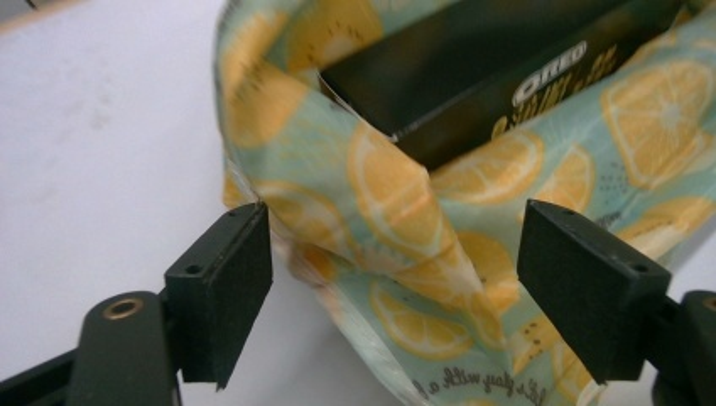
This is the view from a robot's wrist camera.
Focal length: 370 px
the spot at pixel x=215, y=369 depth (cm) = 6.7
camera range to the spot at pixel x=659, y=132 (cm) = 13.5
the spot at pixel x=536, y=212 vs the spot at pixel x=220, y=207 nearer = spot at pixel x=536, y=212
the spot at pixel x=2, y=193 depth value (cm) = 20.1
the spot at pixel x=119, y=374/the spot at pixel x=41, y=144 farther from lens = spot at pixel x=41, y=144
3D dist the spot at pixel x=536, y=212 to the spot at pixel x=220, y=207 (cm) = 14.3
